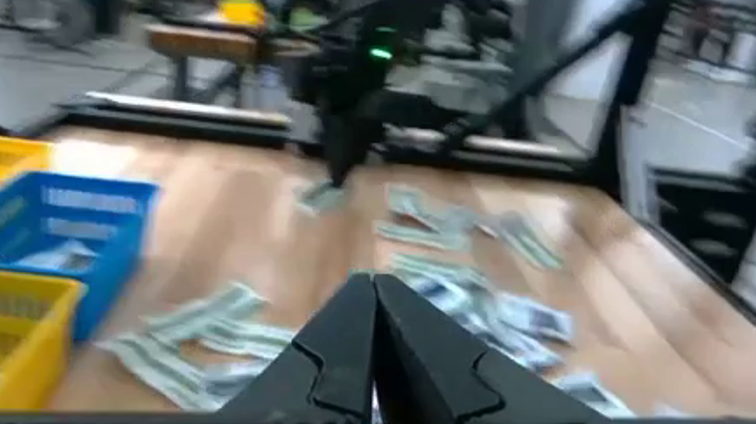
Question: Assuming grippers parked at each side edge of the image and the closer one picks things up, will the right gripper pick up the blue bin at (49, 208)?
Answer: no

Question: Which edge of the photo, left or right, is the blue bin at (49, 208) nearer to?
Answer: left

